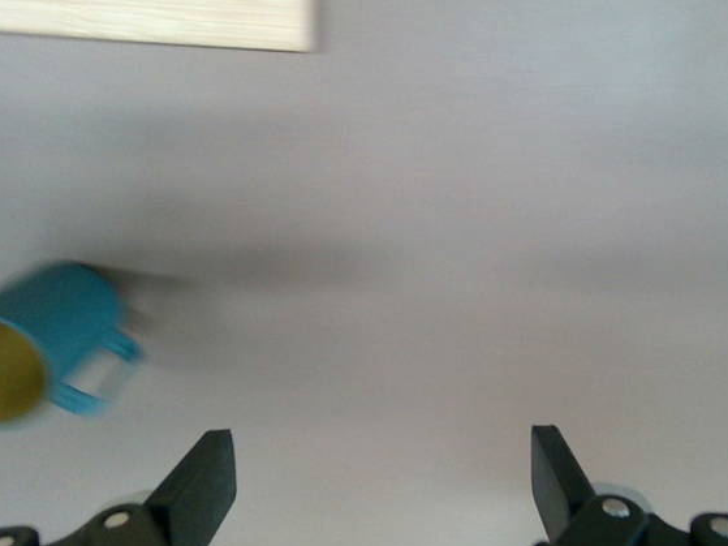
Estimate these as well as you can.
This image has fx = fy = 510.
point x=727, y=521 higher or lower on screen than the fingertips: Lower.
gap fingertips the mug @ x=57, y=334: 26.1 centimetres.
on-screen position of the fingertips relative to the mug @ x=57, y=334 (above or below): Below.
